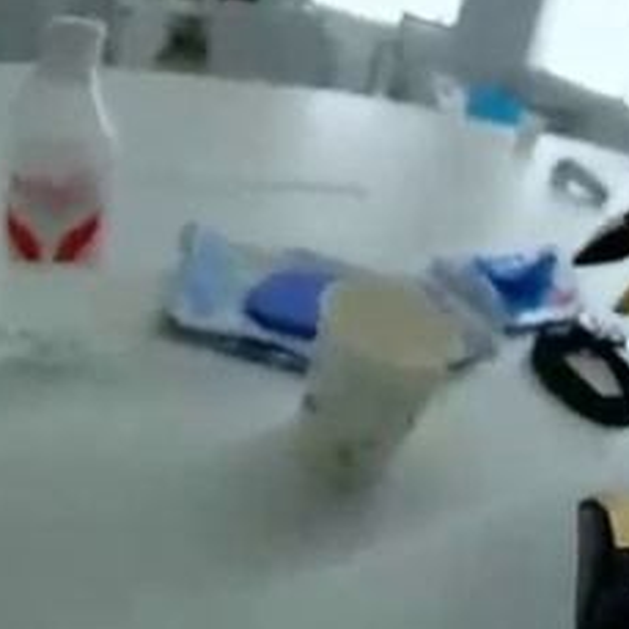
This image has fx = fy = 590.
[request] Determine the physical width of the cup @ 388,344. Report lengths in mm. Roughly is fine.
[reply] Around 54 millimeters
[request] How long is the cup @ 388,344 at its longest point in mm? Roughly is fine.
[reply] Around 100 millimeters
